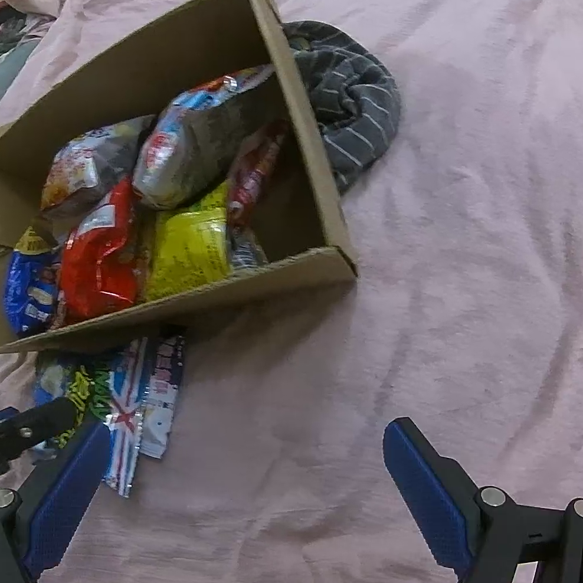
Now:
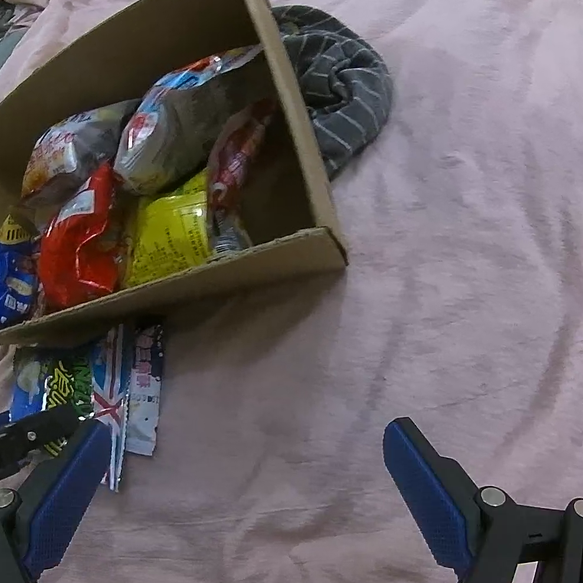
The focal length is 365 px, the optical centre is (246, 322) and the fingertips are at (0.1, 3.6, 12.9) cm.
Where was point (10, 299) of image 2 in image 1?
[31, 308]
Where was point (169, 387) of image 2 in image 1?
[185, 394]
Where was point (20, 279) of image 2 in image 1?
[41, 289]
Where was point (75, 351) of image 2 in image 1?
[96, 357]
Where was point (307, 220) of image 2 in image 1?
[318, 237]
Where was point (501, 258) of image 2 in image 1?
[505, 270]
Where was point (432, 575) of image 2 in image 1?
[437, 573]
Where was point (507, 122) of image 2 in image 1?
[513, 135]
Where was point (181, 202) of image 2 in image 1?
[199, 218]
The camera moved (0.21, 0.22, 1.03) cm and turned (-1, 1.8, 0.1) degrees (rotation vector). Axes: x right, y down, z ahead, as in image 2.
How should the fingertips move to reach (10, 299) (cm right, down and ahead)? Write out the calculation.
In image 1: (31, 308)
Lens distortion: too large to triangulate
Depth by eye ≈ 22.3 cm
Right of the camera ≈ -17.1 cm
Down from the camera ≈ -1.7 cm
Offset = (right, down, depth) − fingertips = (-17.1, -1.7, 22.3) − (0.1, 3.6, 12.9) = (-17.2, -5.3, 9.4) cm
Would closing now pinch that exact spot? no
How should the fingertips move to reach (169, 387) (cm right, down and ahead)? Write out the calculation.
In image 1: (185, 394)
Lens distortion: small
Corrected for the turn = (185, 394) rotated by (1, -1.8, -0.1) degrees = (173, 388)
Shift in x = 173 − 169 = 4 px, too small to triangulate
Depth by eye ≈ 21.7 cm
Right of the camera ≈ -4.7 cm
Down from the camera ≈ 4.0 cm
Offset = (right, down, depth) − fingertips = (-4.7, 4.0, 21.7) − (0.1, 3.6, 12.9) = (-4.8, 0.4, 8.8) cm
Would closing now pinch that exact spot? no
